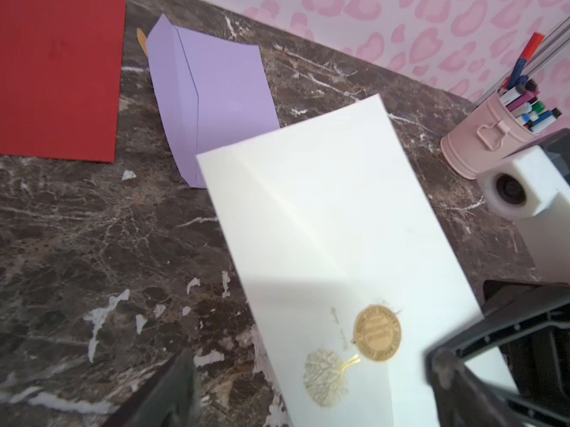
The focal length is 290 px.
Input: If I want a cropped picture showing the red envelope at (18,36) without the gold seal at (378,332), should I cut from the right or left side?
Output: Right
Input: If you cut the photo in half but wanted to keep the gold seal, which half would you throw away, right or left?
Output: Left
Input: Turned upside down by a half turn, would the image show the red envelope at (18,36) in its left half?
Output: No
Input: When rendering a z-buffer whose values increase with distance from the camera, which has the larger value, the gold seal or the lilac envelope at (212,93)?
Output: The lilac envelope
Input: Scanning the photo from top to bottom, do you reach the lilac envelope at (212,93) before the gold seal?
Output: Yes
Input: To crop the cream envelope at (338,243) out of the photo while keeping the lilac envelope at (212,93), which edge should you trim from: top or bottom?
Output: Bottom
